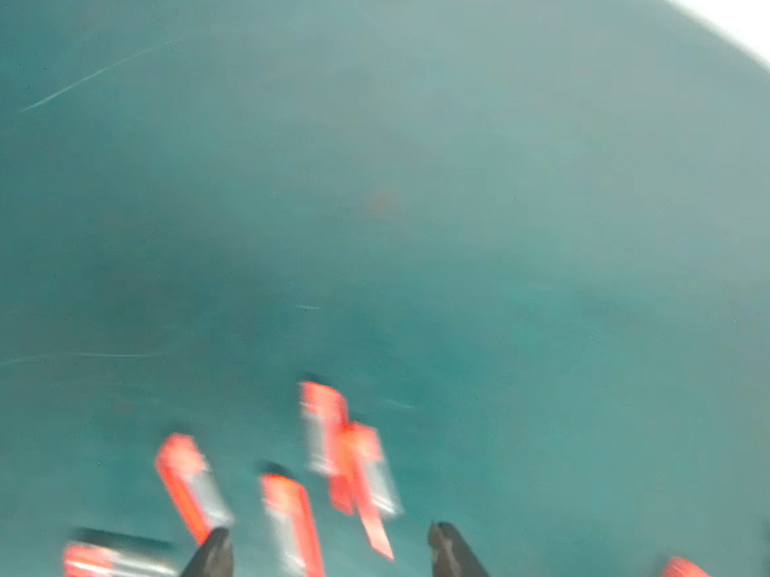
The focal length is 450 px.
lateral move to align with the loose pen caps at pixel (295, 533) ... 0.015 meters to the left
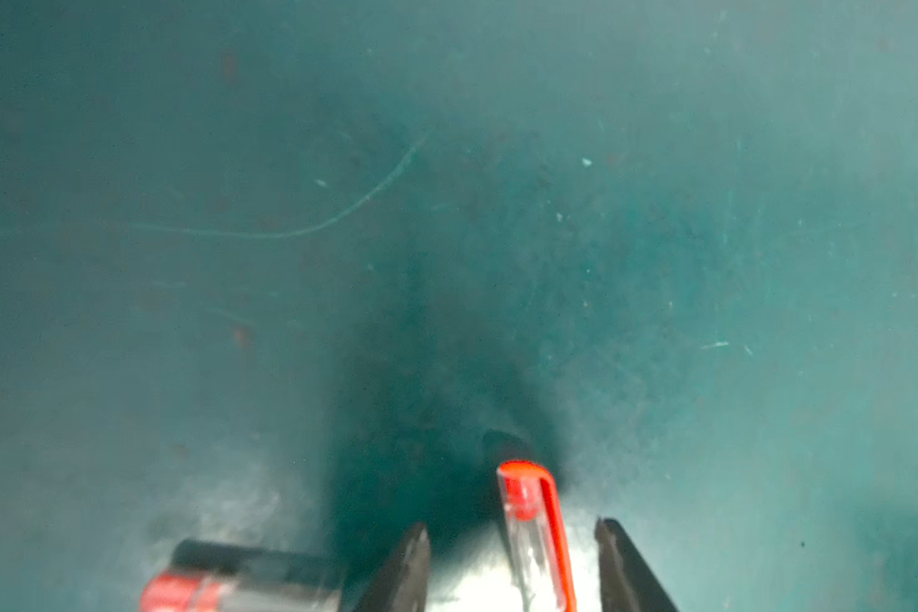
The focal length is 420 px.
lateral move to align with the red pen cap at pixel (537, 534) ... 0.006 meters to the right
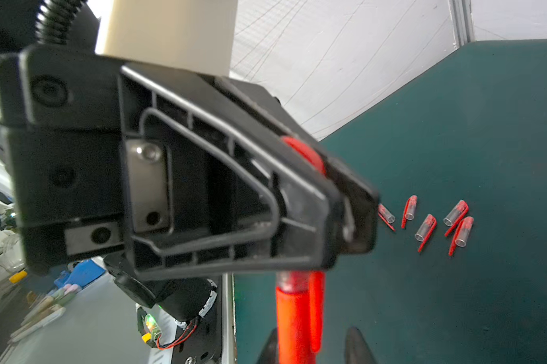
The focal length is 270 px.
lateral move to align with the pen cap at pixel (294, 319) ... 0.005 meters to the left
